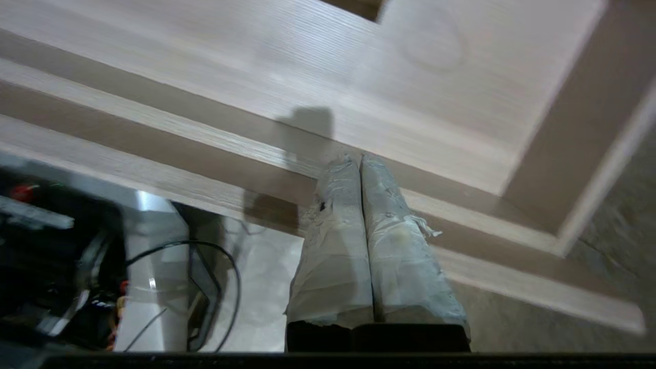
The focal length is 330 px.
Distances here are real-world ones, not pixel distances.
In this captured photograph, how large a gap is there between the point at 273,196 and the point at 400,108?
230mm

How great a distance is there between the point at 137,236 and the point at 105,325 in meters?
0.168

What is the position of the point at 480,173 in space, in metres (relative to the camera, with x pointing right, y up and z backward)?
(0.211, 0.015, -0.455)

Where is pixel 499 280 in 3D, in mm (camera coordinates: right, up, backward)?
(146, -82, -280)

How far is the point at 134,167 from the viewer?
0.251 metres

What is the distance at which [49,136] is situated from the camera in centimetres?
24.3

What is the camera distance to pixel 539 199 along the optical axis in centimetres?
40.6

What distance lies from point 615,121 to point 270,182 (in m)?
0.361

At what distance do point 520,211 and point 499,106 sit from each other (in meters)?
0.138

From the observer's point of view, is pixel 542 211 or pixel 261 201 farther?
pixel 542 211

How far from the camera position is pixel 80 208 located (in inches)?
17.33

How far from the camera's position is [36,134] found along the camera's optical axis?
24.0 centimetres

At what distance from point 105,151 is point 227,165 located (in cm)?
9.2

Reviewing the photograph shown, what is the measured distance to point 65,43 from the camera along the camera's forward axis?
0.384 metres

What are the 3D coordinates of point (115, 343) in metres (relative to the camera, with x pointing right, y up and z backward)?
(-0.328, -0.244, -0.501)

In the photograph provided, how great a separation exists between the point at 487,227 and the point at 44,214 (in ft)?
1.834

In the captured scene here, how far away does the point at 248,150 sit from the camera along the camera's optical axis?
33.1 cm

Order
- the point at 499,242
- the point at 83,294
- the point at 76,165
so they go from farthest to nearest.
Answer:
the point at 83,294
the point at 499,242
the point at 76,165

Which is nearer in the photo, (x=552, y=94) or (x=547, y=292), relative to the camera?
(x=547, y=292)

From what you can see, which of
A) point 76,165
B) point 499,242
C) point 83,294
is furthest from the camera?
point 83,294

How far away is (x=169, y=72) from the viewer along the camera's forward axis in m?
0.401

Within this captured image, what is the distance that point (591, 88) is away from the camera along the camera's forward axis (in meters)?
0.371

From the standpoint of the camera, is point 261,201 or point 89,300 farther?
point 89,300
